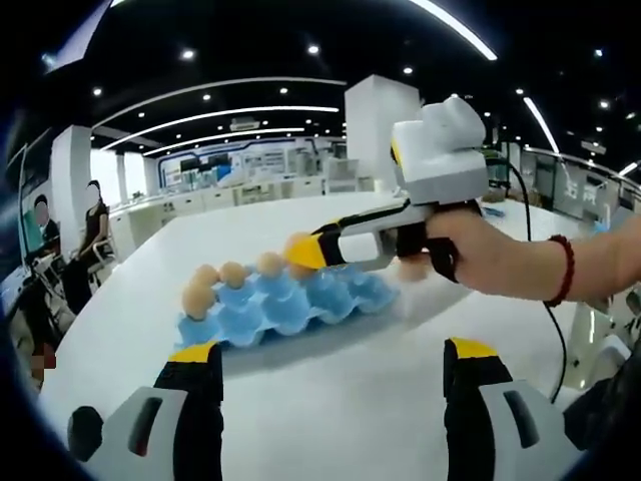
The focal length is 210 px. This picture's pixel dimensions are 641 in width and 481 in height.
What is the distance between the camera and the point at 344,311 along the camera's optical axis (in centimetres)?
21.0

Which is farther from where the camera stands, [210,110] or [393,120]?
[210,110]

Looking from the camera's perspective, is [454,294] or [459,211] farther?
[454,294]

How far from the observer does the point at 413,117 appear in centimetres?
320.7

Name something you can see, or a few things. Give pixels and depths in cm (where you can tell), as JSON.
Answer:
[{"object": "red wristband", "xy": [570, 275]}, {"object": "blue egg tray", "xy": [300, 305], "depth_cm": 21.5}, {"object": "brown egg", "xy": [294, 239]}]

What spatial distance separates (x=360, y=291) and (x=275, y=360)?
0.125 m

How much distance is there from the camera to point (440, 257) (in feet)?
0.570

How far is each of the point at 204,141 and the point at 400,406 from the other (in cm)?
704.5

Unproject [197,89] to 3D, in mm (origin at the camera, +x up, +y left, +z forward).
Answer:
(3019, 2532, 2697)

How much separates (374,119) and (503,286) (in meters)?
3.691

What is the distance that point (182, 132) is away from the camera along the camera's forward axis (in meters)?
4.657

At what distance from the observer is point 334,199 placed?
1029 millimetres

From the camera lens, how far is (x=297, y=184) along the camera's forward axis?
9.200 feet

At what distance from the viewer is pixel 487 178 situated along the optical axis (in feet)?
0.388

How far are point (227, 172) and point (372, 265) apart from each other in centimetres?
371.9

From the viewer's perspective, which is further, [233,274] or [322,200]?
[322,200]

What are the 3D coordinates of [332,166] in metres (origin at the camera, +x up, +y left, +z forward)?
(1.197, -0.057, 3.097)

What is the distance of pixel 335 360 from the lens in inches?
7.03
